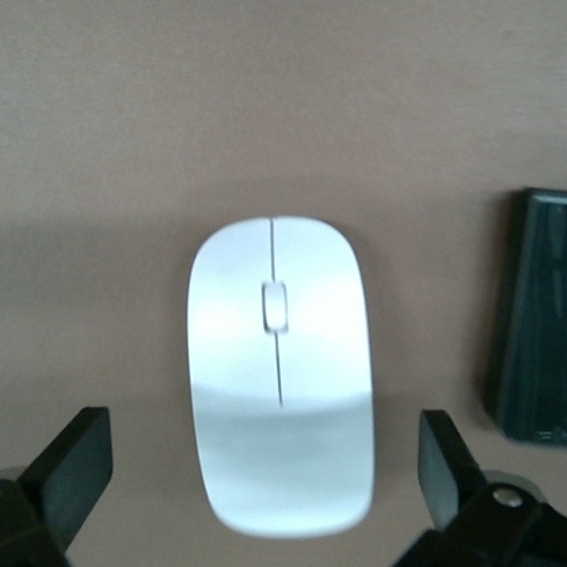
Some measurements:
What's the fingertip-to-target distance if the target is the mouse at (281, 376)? about 2.6 cm
